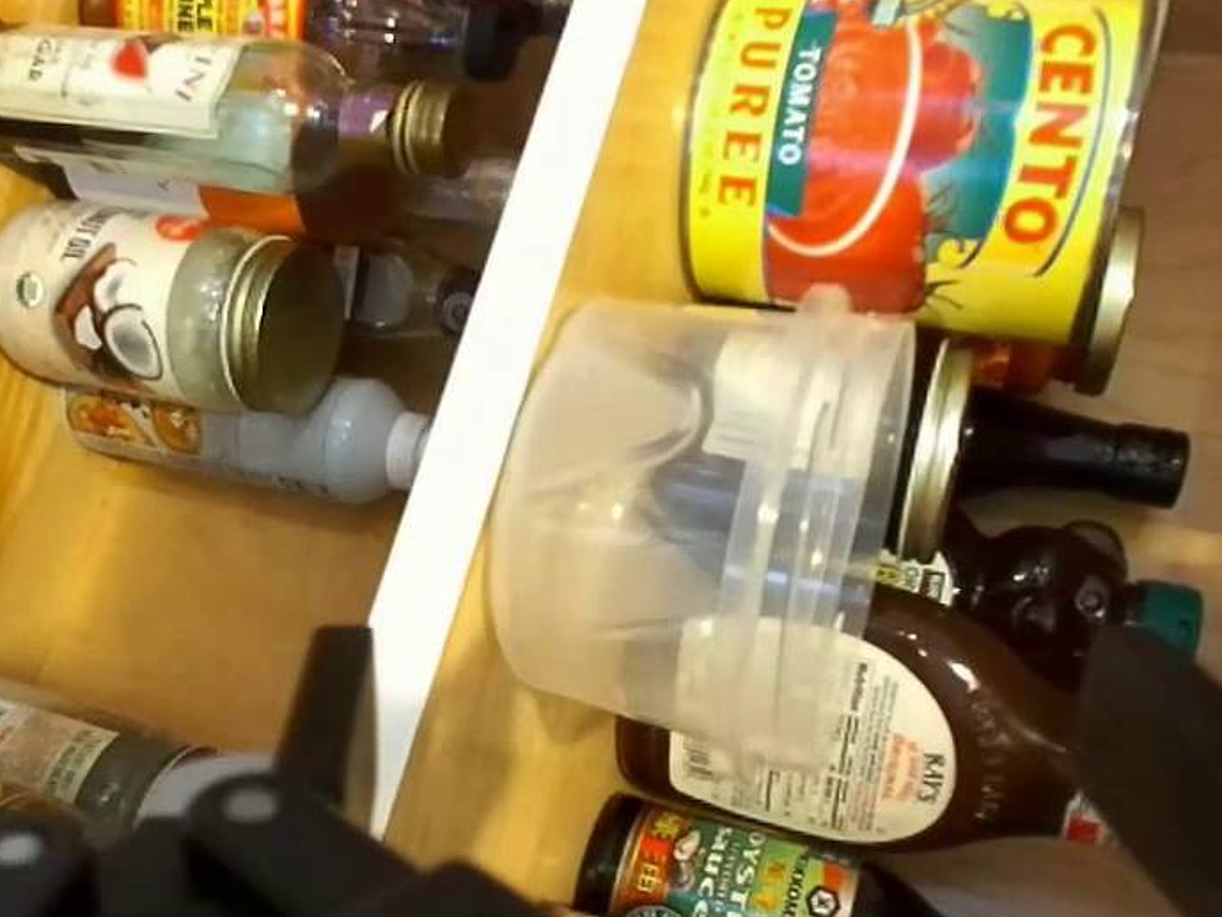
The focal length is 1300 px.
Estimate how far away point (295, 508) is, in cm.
61.6
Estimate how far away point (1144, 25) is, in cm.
34.6
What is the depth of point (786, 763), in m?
0.285
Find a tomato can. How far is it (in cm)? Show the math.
Pixel: (916, 114)
Edge pixels: (687, 128), (1123, 170)
Span in the image = sqrt((1123 - 687)^2 + (170 - 128)^2) = 438 px
Real span ≈ 11.6 cm
Distance from the camera = focal length * real span / span in the image = 1300 * 11.6 / 438 = 34.4 cm
